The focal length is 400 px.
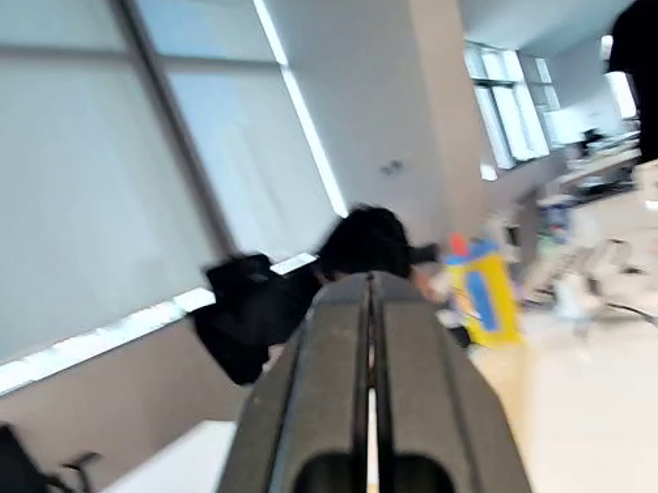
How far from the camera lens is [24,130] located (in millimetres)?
1736

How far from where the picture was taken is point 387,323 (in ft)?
0.224

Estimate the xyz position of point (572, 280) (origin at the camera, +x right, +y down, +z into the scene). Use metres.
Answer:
(0.389, 0.054, 0.609)

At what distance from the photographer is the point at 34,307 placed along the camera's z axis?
1571 millimetres

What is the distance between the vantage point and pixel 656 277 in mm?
539

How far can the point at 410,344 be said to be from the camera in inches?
2.53

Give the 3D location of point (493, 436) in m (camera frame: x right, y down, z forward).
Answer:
(0.024, 0.028, 0.055)

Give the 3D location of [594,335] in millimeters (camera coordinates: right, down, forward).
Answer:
(331, 111, 468)

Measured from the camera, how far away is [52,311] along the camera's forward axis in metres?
1.600

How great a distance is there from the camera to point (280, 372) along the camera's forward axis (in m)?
0.064

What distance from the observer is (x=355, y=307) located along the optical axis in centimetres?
7.4

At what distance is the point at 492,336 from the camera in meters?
0.540
